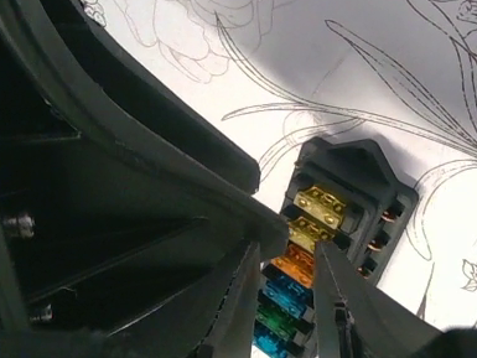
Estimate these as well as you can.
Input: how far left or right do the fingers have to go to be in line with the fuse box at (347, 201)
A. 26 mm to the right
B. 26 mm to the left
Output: A. 26 mm to the right
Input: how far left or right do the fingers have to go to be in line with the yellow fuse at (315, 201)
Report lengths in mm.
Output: 14 mm to the right
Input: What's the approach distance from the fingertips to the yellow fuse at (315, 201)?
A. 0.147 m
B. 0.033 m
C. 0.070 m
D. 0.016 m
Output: B. 0.033 m
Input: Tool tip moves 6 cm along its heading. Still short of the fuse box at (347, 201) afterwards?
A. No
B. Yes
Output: A. No
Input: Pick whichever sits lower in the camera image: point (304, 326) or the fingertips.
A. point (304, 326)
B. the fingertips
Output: A. point (304, 326)
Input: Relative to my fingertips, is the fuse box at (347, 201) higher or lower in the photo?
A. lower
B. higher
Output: B. higher
